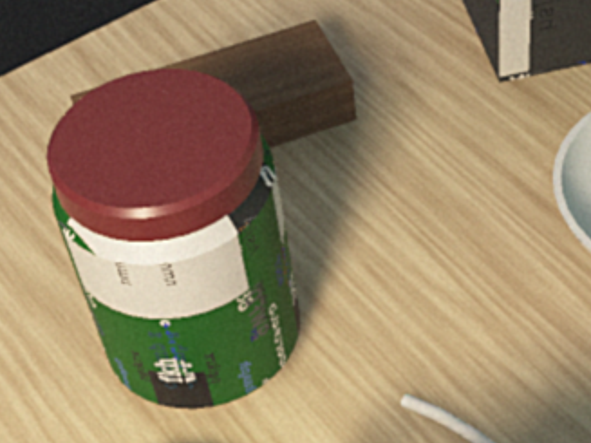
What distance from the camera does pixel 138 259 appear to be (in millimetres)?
407

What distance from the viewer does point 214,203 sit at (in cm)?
40.0

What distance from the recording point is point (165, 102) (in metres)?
0.43

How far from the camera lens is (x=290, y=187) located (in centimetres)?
54.1

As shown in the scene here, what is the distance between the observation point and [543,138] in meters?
0.55

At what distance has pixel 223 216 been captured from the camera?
1.332 feet
